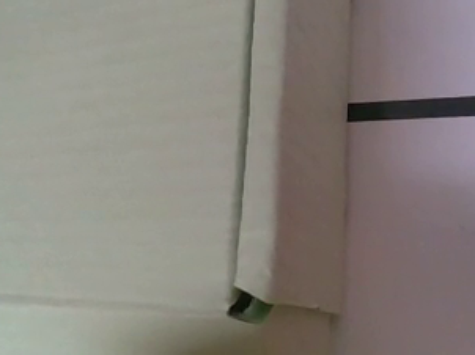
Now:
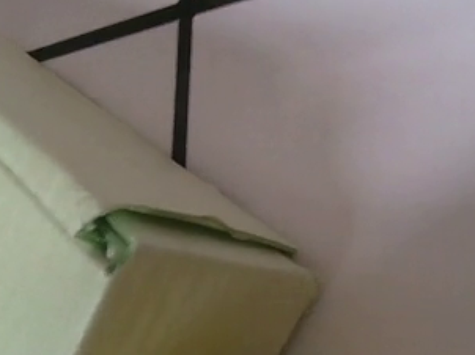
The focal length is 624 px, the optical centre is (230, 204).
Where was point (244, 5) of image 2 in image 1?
out of view
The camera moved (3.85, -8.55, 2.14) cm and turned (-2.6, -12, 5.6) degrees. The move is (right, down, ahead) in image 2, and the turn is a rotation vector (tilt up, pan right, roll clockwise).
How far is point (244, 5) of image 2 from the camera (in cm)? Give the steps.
Same point in image 1: out of view, so can't triangulate
Estimated depth ≈ 11.6 cm
